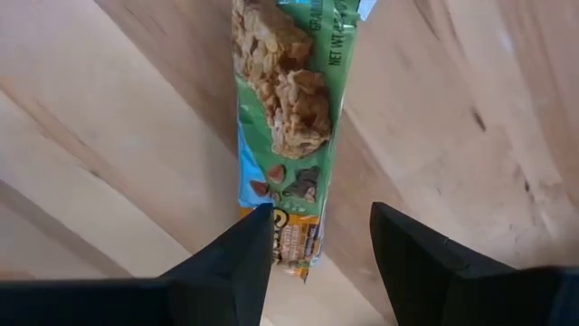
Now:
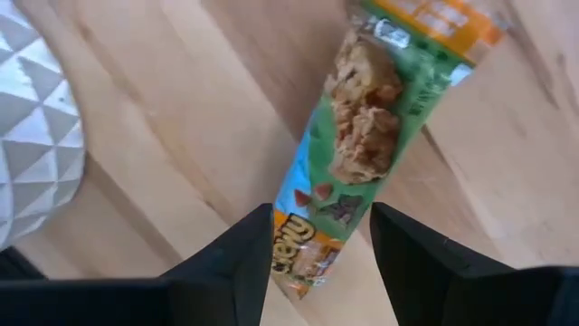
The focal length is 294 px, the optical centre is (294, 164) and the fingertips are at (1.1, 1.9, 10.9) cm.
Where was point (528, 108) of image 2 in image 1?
[408, 33]
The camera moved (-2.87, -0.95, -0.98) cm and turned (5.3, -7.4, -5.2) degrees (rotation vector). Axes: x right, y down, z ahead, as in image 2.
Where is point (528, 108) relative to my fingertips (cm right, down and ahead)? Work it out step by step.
Match in image 1: (408, 33)
Lens distortion: small
With the camera's turn undone = (408, 33) rotated by (-5.3, 7.4, 5.2) degrees = (460, 70)
Parallax in x = 460 - 528 = -68 px
Pixels from centre = 460 - 294 = 166 px
Depth = (focal length · move right - pixels from centre · move ahead) / parallax = (294 · (-2.87) - 166 · (-0.98)) / (-68) = (-843.78 - (-162.68)) / (-68) = -681.1 / (-68) = 10.0 cm
Right of the camera = (x - centre x) · depth / focal length = (528 - 294) · 10.0 / 294 = 8.0 cm
Down from the camera = (y - centre y) · depth / focal length = (108 - 164) · 10.0 / 294 = -1.9 cm
Offset = (right, down, depth) - fingertips = (8.0, -1.9, 10.0) - (1.1, 1.9, 10.9) = (6.9, -3.8, -0.9) cm
Is that point where the fingertips would close? no
